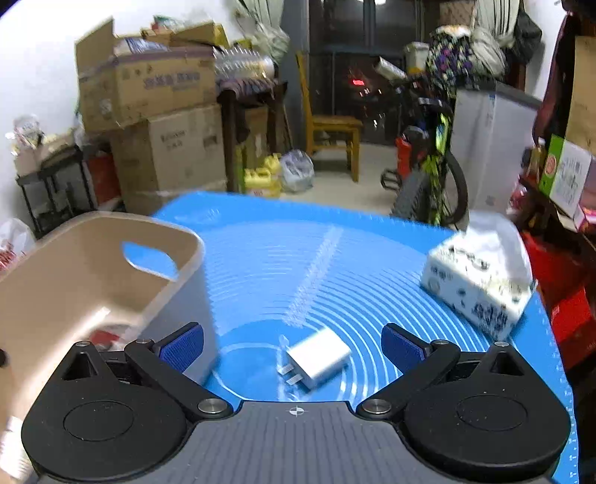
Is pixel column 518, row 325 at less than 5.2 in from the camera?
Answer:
no
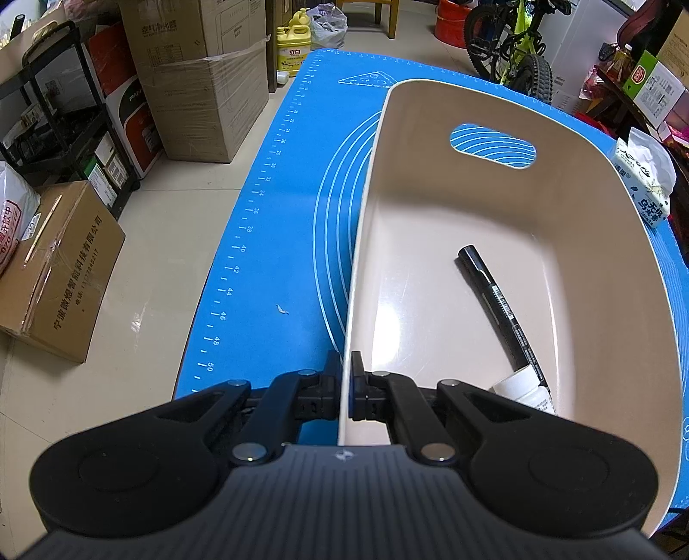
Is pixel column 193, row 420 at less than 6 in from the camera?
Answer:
yes
